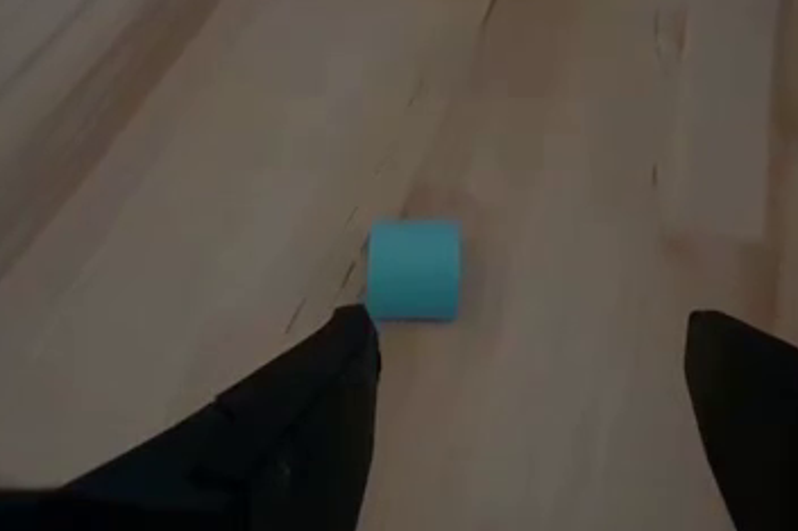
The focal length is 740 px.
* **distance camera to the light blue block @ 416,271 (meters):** 0.234
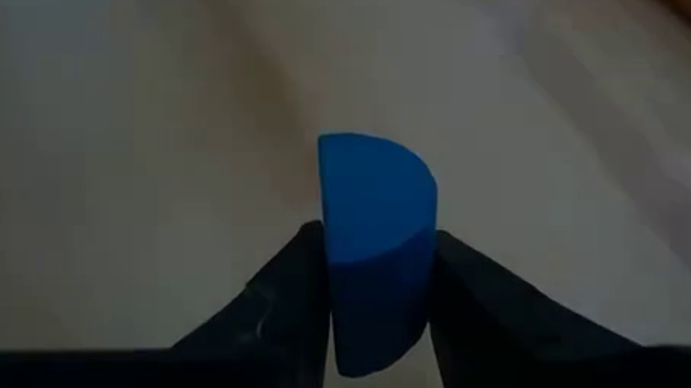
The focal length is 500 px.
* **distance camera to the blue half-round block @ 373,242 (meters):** 0.077
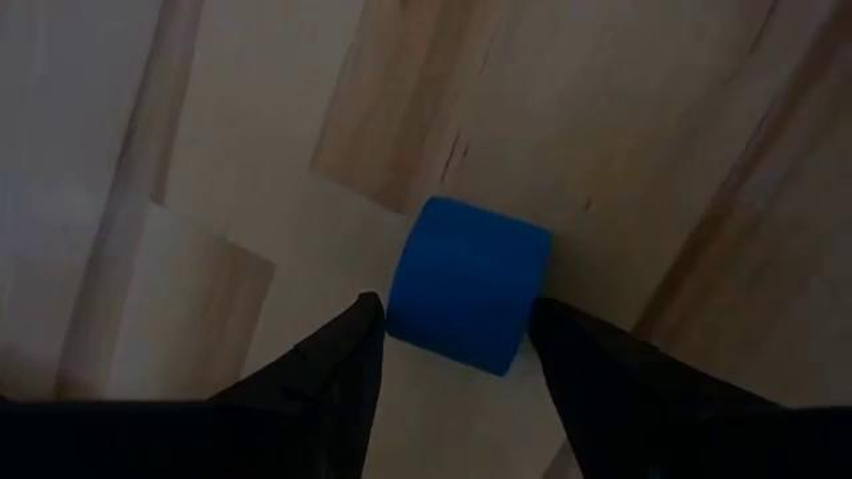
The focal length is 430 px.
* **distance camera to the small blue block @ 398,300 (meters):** 0.090
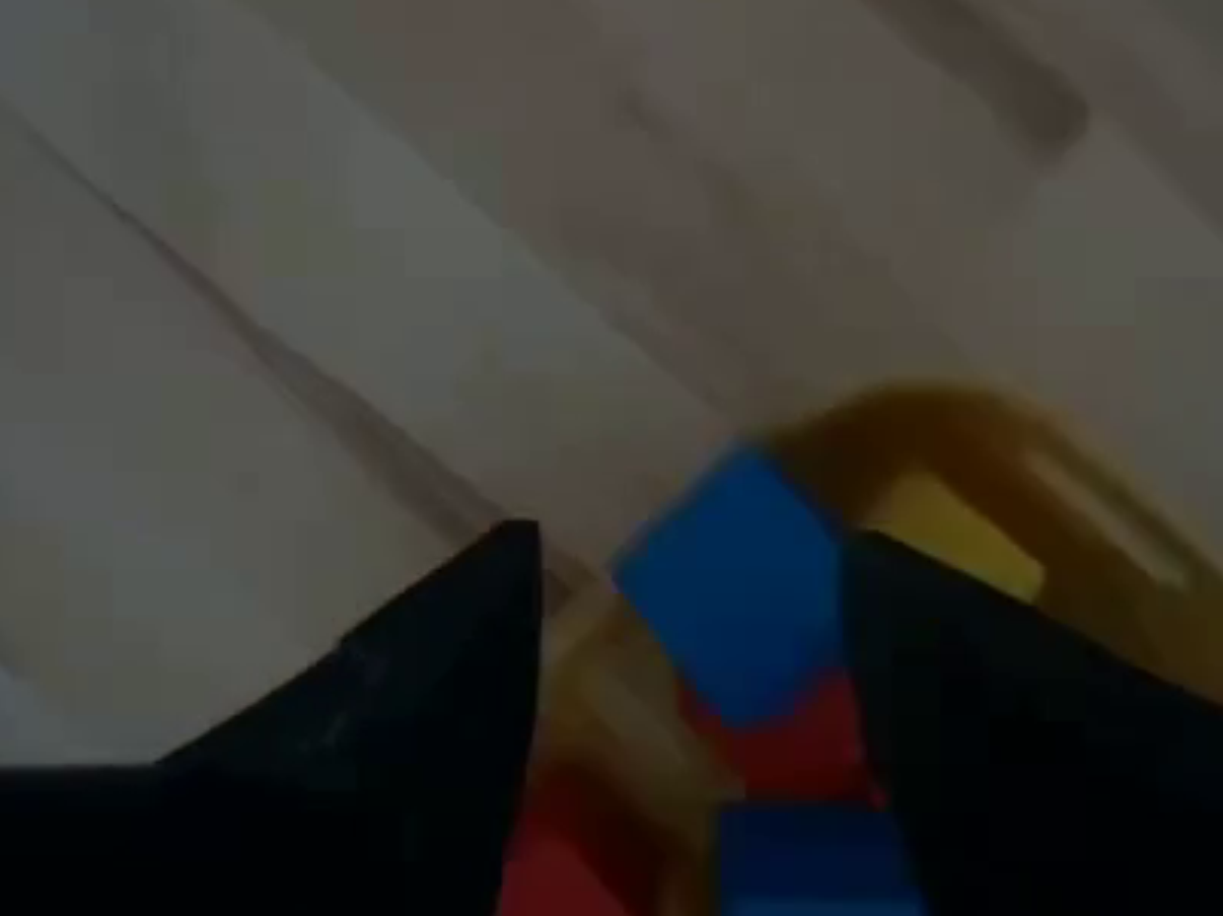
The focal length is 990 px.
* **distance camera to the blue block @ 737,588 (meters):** 0.147
